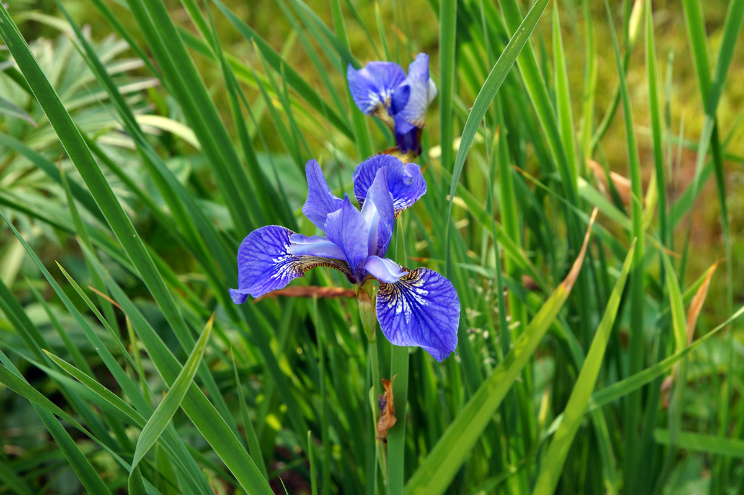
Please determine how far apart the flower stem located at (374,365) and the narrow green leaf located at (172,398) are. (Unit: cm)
~7.0 centimeters.
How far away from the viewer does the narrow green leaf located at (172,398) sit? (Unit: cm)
~21.6 centimeters.
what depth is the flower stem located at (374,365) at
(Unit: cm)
~24.3 centimeters.
